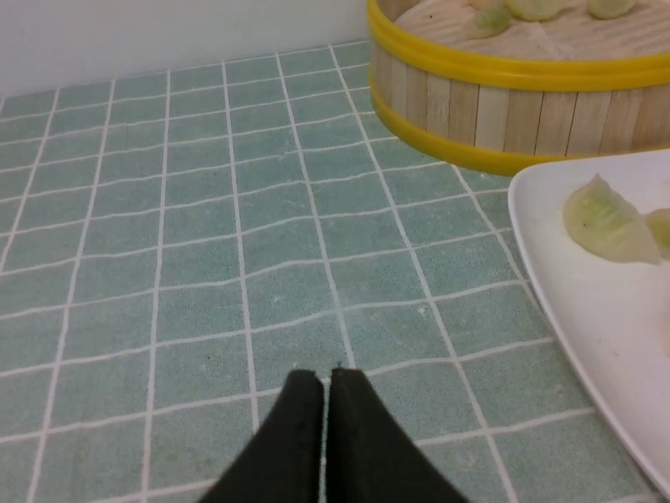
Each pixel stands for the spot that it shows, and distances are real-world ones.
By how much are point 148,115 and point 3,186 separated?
11.9 centimetres

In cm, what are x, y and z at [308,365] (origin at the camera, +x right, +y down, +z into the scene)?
(-1.3, 5.4, 29.6)

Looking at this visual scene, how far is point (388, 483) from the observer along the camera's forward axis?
0.077m

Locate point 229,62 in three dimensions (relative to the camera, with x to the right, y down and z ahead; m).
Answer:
(-0.091, -0.164, 0.548)

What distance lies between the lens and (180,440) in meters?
0.270

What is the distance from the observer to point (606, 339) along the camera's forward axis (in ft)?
0.939

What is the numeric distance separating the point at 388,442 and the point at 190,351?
0.235 meters

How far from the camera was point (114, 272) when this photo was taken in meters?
0.357

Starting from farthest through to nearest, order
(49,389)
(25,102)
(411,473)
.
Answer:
(25,102) → (49,389) → (411,473)

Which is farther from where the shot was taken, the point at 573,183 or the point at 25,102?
the point at 25,102

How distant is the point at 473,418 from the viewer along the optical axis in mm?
268

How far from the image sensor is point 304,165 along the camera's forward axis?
1.381ft

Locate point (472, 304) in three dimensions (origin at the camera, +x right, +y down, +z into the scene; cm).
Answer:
(6.8, 2.7, 31.6)

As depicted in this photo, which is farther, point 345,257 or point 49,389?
point 345,257

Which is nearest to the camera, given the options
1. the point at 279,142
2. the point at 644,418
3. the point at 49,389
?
the point at 644,418

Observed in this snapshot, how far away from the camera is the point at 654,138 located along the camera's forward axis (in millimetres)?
368

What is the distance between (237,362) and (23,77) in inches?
14.67

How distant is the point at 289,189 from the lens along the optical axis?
1.319 ft

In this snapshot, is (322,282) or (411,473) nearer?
(411,473)

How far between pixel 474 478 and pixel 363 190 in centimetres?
19.8

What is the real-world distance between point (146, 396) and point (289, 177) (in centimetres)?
17.9

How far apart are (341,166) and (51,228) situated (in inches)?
7.45

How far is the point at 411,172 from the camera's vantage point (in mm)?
405
